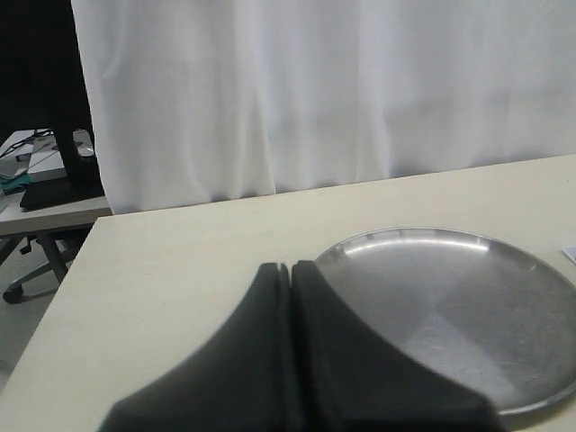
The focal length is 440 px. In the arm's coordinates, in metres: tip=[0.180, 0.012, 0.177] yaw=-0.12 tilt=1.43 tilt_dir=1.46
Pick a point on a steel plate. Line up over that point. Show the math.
Steel plate: pixel (468, 307)
Going straight down, the gripper lands: below the picture
Gap right in the picture ~ 0.159 m
Gap up in the picture ~ 0.231 m
Picture right, in the arm's axes = (cos(yaw), sin(yaw)) = (cos(-0.12), sin(-0.12)) = (0.993, -0.120)
Picture up, in the arm's axes = (-sin(yaw), cos(yaw)) = (0.120, 0.993)
Move = gap right * picture right + gap up * picture up = 0.159 * (0.993, -0.120) + 0.231 * (0.120, 0.993) = (0.186, 0.210) m
New position = tip + move = (0.180, 0.012) + (0.186, 0.210) = (0.366, 0.222) m
Length of the move = sqrt(0.186**2 + 0.210**2) = 0.281 m
Lined up before the move (within 0.02 m)? 0.281 >= 0.02, so no
